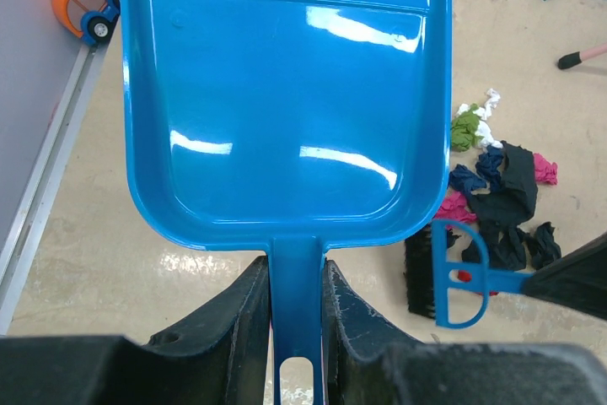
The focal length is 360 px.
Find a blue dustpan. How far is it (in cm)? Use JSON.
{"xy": [287, 93], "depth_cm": 14.2}
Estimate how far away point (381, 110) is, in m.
0.148
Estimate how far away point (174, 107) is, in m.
0.137
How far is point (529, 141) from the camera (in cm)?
49.1
